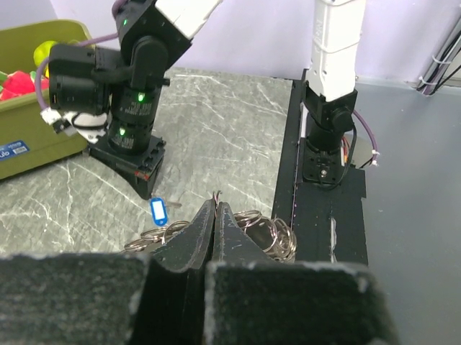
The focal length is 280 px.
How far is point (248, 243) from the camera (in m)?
0.091
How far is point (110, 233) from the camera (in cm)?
45.8
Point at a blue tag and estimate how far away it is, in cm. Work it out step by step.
Location: (157, 204)
Edges: (156, 198), (161, 225)
Apparent span = √((161 - 156)² + (225 - 198)²) = 27 px
True span ≈ 4.8 cm
Distance = focal length · true span / apparent span = 280 · 4.8 / 27 = 49.8 cm
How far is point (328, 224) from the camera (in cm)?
46.1
